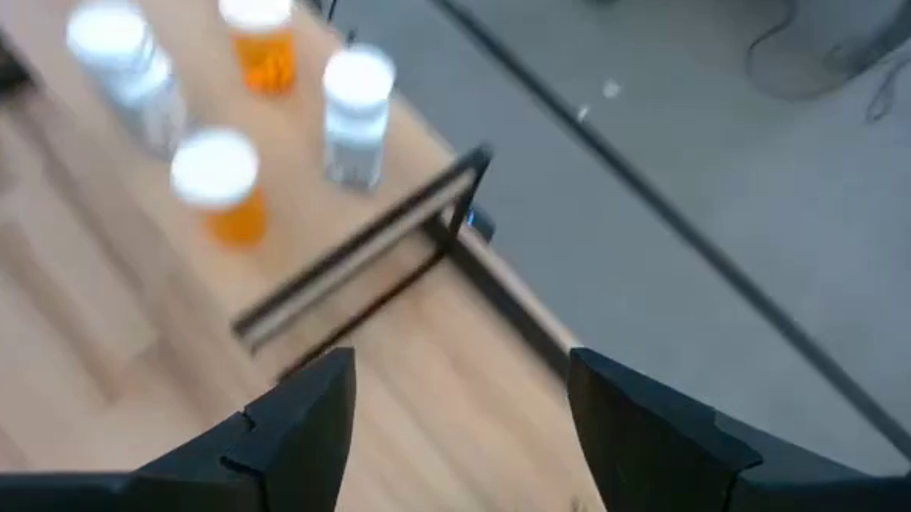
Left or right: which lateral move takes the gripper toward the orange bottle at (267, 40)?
Left
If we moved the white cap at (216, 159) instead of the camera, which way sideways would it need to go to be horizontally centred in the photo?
Right
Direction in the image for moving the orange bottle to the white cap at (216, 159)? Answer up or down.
Down
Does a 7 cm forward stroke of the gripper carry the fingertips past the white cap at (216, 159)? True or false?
False
